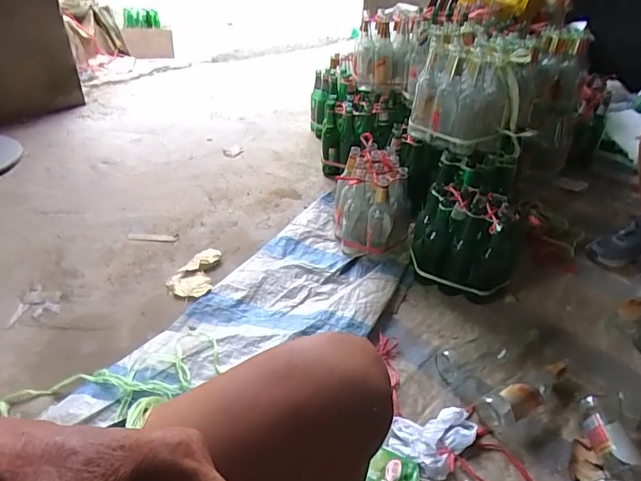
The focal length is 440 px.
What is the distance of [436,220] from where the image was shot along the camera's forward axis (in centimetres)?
118.4

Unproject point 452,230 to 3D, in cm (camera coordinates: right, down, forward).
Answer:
(36.2, -2.7, 120.3)

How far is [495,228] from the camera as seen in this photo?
106.5 cm

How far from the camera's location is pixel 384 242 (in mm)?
1346

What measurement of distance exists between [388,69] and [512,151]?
2.460ft

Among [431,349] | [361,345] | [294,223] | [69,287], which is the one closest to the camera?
[361,345]

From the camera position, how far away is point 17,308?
3.841 feet

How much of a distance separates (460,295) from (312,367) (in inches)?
39.02

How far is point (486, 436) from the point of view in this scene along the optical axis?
894 millimetres

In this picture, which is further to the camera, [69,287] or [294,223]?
[294,223]

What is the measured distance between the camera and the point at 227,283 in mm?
1230

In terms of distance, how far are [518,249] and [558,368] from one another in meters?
0.49

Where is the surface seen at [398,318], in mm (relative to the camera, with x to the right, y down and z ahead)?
(207, 207, 1169)

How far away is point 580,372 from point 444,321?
33.0 cm

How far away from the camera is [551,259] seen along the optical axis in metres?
1.45

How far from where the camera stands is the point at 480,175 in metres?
1.41

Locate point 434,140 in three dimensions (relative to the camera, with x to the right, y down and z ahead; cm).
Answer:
(37.5, -32.9, 144.4)

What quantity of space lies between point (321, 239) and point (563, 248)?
2.633ft

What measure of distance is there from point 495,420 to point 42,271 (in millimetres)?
1287

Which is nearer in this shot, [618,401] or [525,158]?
[618,401]

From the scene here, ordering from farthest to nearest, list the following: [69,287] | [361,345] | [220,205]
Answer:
1. [220,205]
2. [69,287]
3. [361,345]

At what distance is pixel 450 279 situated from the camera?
122.5 centimetres

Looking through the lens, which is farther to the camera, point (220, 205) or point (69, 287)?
point (220, 205)
